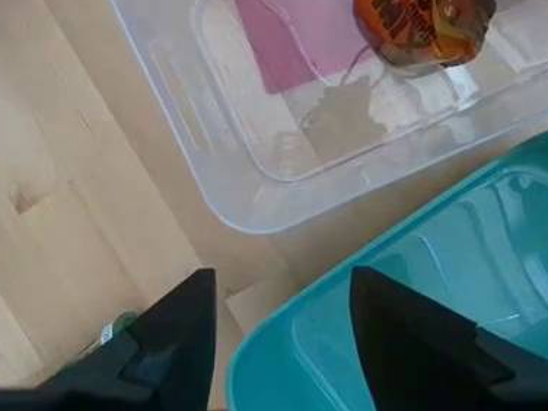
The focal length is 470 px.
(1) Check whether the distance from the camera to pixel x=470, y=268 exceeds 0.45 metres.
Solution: No
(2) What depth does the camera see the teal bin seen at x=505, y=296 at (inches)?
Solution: 10.3
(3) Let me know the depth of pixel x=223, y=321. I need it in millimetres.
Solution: 292
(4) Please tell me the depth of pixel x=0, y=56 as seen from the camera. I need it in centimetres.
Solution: 28.9
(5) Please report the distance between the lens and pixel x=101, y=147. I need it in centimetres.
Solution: 28.8
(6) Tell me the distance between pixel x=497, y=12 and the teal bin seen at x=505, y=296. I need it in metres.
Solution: 0.146
